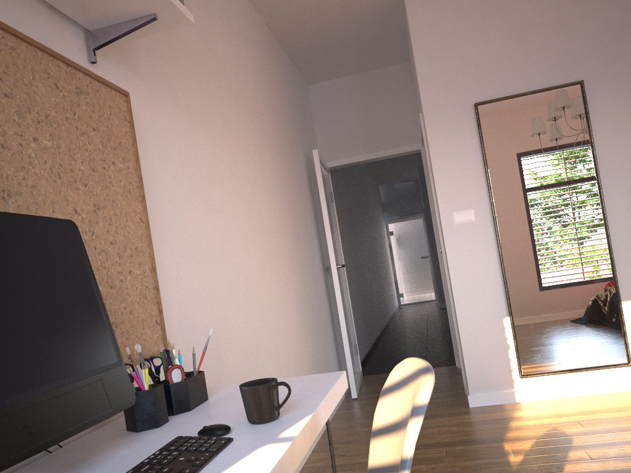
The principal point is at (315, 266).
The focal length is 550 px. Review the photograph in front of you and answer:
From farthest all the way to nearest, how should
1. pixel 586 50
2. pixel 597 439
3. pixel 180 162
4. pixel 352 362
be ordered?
pixel 352 362
pixel 586 50
pixel 597 439
pixel 180 162

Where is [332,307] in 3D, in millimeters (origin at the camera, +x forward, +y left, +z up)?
(4765, -148, -359)

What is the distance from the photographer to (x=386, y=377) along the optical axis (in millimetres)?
5095

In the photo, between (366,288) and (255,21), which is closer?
(255,21)

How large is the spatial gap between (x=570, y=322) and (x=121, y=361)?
3.17m

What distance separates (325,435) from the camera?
11.7 ft

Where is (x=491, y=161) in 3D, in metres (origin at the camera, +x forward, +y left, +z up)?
(3.64, -1.17, 0.70)

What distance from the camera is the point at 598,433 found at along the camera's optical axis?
284 cm

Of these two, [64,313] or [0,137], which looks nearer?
[64,313]

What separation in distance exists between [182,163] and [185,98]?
326 mm

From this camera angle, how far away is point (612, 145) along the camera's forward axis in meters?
3.50

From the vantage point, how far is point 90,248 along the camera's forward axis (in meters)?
1.40

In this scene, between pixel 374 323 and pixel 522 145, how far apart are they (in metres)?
4.45

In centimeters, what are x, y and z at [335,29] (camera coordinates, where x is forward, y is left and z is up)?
(424, -16, 184)

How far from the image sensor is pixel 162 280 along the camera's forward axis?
1843mm

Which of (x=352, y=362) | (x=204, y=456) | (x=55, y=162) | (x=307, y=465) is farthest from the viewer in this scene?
(x=352, y=362)

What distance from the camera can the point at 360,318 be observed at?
6.34 m

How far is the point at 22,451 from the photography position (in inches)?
32.7

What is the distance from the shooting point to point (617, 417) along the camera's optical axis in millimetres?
3033

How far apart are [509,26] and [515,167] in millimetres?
936

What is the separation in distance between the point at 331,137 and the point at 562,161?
93.4 inches

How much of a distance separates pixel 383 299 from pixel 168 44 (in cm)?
773

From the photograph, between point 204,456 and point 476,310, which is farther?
point 476,310
